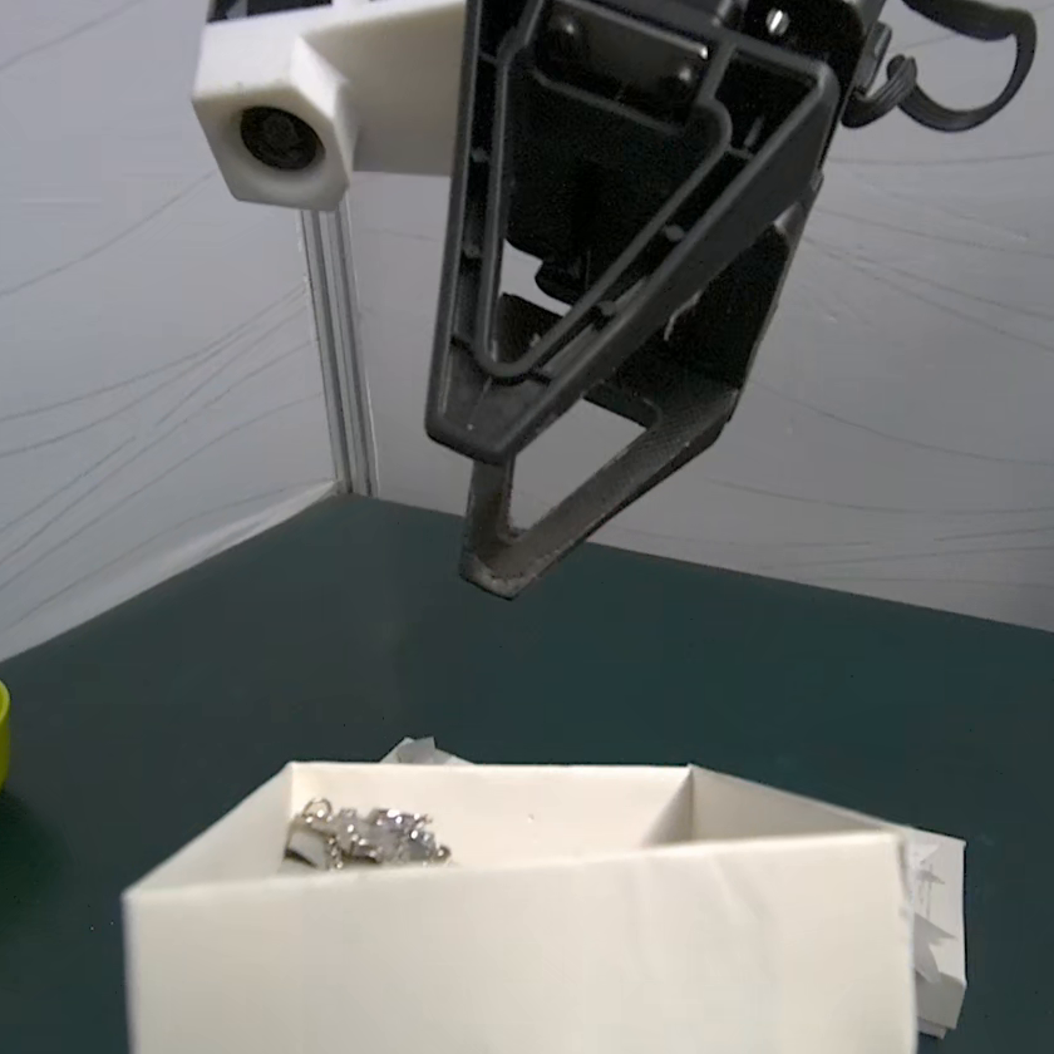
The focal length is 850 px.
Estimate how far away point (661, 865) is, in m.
0.07
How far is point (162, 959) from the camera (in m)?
0.06
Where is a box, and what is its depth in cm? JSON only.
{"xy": [581, 1032], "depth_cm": 6.6}
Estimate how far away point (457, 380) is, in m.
0.15
